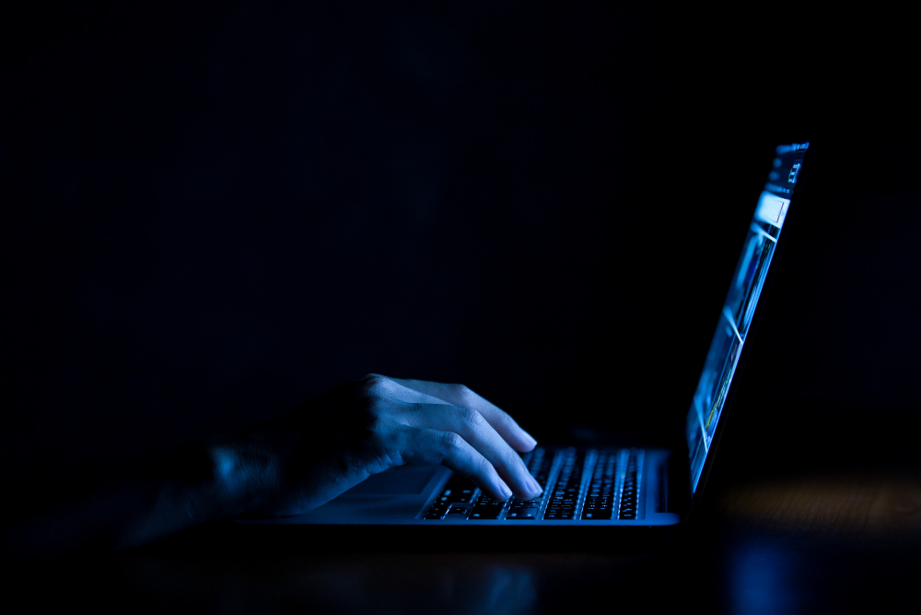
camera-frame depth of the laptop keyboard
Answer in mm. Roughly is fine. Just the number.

604

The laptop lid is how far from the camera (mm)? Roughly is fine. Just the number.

637

